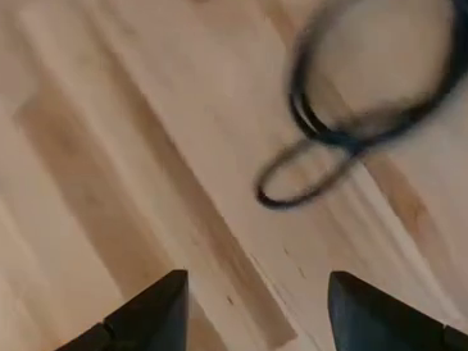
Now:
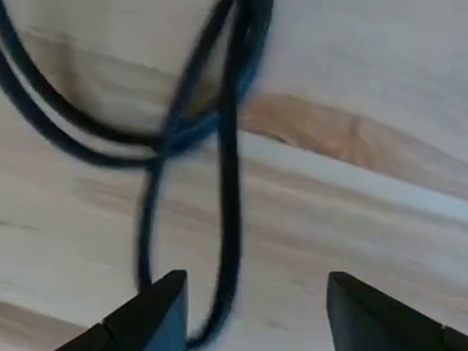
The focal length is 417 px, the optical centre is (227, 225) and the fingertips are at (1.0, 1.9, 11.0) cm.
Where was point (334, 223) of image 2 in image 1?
[372, 246]
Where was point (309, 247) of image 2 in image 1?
[349, 246]
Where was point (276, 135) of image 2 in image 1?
[381, 186]
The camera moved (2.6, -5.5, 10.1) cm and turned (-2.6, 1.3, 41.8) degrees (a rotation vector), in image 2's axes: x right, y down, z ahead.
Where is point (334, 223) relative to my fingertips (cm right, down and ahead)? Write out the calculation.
In image 1: (372, 246)
Lens distortion: small
Corrected for the turn = (372, 246) rotated by (2.6, -1.3, -41.8) degrees = (333, 130)
Parallax in y = 130 - 223 = -93 px
Pixels from centre = 130 - 225 = -95 px
Depth = (focal length × move down - pixels from centre × move ahead) / parallax = (417 × (-5.5) - (-95) × 10.1) / (-93) = (-2293.5 - (-959.5)) / (-93) = -1334 / (-93) = 14.3 cm
Right of the camera = (x - centre x) × depth / focal length = (334 - 227) × 14.3 / 417 = 3.7 cm
Down from the camera = (y - centre y) × depth / focal length = (223 - 225) × 14.3 / 417 = -0.1 cm
Offset = (right, down, depth) - fingertips = (3.7, -0.1, 14.3) - (1.0, 1.9, 11.0) = (2.7, -2.0, 3.3) cm
Between the fingers? no
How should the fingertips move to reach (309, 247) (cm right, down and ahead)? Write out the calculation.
In image 1: (349, 246)
Lens distortion: small
Corrected for the turn = (349, 246) rotated by (2.6, -1.3, -41.8) degrees = (316, 146)
Parallax in y = 146 - 247 = -101 px
Pixels from centre = 146 - 225 = -79 px
Depth = (focal length × move down - pixels from centre × move ahead) / parallax = (417 × (-5.5) - (-79) × 10.1) / (-101) = (-2293.5 - (-797.9)) / (-101) = -1495.6 / (-101) = 14.8 cm
Right of the camera = (x - centre x) × depth / focal length = (309 - 227) × 14.8 / 417 = 2.9 cm
Down from the camera = (y - centre y) × depth / focal length = (247 - 225) × 14.8 / 417 = 0.8 cm
Offset = (right, down, depth) - fingertips = (2.9, 0.8, 14.8) - (1.0, 1.9, 11.0) = (1.9, -1.1, 3.8) cm
Between the fingers? no
